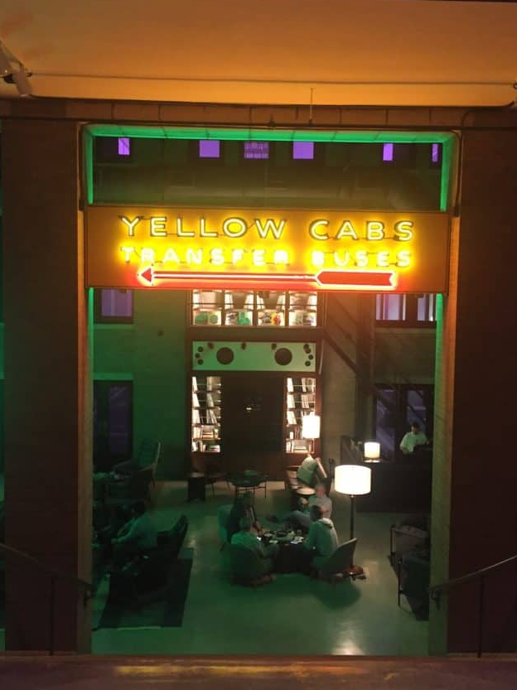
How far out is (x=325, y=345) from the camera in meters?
15.6

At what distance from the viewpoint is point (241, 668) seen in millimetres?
5222

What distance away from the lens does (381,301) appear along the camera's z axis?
51.1 feet

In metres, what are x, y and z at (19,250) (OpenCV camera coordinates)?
(-2.41, -0.95, 6.52)

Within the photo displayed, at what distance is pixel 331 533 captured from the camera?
991cm

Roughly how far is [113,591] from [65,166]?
5989 mm

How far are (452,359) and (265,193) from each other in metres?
6.71

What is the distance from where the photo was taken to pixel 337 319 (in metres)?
15.4

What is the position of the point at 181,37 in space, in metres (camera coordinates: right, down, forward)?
(-0.57, -2.29, 4.78)

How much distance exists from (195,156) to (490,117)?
9.57 meters

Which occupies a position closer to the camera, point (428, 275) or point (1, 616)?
point (428, 275)

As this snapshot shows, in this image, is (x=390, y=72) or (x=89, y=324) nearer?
(x=390, y=72)

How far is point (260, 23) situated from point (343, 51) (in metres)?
0.84

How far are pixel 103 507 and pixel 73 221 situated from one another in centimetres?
677

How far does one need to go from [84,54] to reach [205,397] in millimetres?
11479

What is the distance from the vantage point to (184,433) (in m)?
15.8

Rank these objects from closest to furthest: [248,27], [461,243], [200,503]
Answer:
[248,27], [461,243], [200,503]

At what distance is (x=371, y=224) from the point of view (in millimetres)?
6663

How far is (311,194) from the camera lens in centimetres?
1497

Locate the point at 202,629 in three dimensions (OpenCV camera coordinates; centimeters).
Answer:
(-73, 369, 844)

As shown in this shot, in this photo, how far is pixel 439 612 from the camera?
684 cm

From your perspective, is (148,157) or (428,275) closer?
(428,275)

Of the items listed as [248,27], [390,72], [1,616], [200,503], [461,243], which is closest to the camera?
[248,27]
